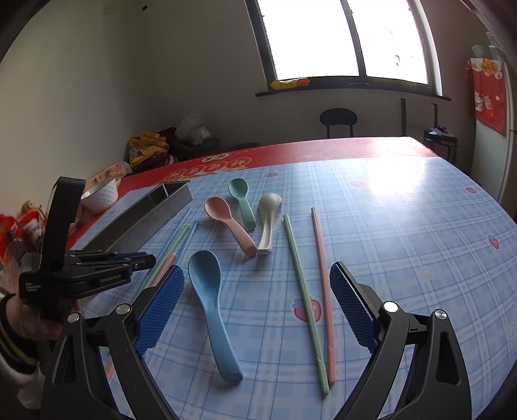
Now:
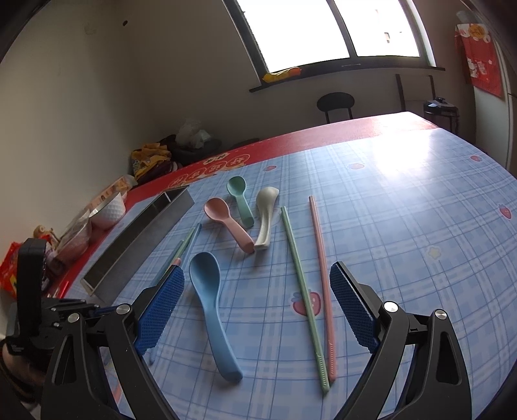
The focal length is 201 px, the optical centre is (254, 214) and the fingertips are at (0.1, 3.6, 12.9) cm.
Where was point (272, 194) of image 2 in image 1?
[275, 201]
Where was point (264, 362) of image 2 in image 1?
[265, 365]
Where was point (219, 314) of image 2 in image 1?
[220, 315]
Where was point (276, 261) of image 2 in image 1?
[278, 266]
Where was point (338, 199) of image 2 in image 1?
[339, 213]
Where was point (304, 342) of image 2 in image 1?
[305, 347]
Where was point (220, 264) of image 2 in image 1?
[221, 264]
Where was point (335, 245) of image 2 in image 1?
[335, 257]
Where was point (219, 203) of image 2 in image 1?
[221, 203]
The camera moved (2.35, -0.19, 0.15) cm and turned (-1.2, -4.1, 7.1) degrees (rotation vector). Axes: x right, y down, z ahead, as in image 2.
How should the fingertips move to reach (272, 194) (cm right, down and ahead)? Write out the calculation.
In image 1: (275, 201)
Lens distortion: small
Corrected for the turn = (275, 201) rotated by (1.2, 4.1, -7.1) degrees = (288, 193)
Disparity in x = 288 - 272 = 16 px
Pixels from centre = 288 - 254 = 34 px
Depth = (focal length × move right - pixels from centre × move ahead) / disparity = (201 × 2.35 - 34 × 0.15) / 16 = (472.35 - 5.1) / 16 = 467.25 / 16 = 29.2 cm
Right of the camera = (x - centre x) × depth / focal length = (272 - 254) × 29.2 / 201 = 2.6 cm
Down from the camera = (y - centre y) × depth / focal length = (194 - 214) × 29.2 / 201 = -2.9 cm
Offset = (right, down, depth) - fingertips = (2.6, -2.9, 29.2) - (0.1, 3.6, 12.9) = (2.5, -6.5, 16.3) cm
Between the fingers? no
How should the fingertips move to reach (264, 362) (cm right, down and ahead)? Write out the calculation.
In image 1: (265, 365)
Lens distortion: too large to triangulate
Depth ≈ 12.2 cm
Right of the camera ≈ 0.8 cm
Down from the camera ≈ 11.3 cm
Offset = (right, down, depth) - fingertips = (0.8, 11.3, 12.2) - (0.1, 3.6, 12.9) = (0.7, 7.7, -0.7) cm
Between the fingers? no
